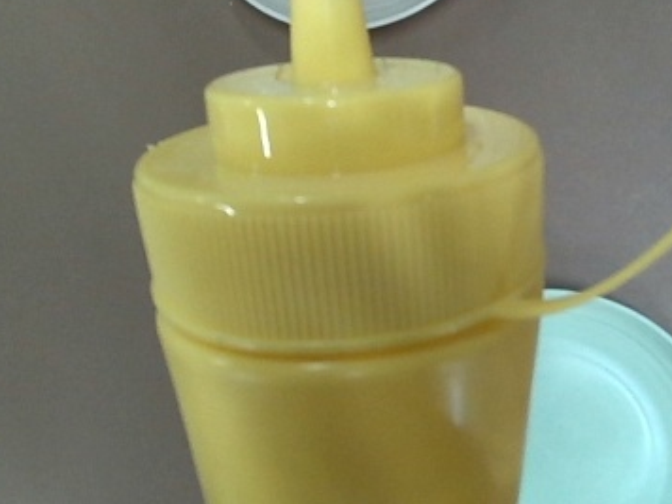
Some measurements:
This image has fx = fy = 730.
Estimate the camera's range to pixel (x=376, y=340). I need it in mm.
The camera is 104 mm from pixel (x=376, y=340).
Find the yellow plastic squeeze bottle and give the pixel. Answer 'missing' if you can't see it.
(x=338, y=393)
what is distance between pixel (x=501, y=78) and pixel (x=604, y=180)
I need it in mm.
Just about 84 mm.
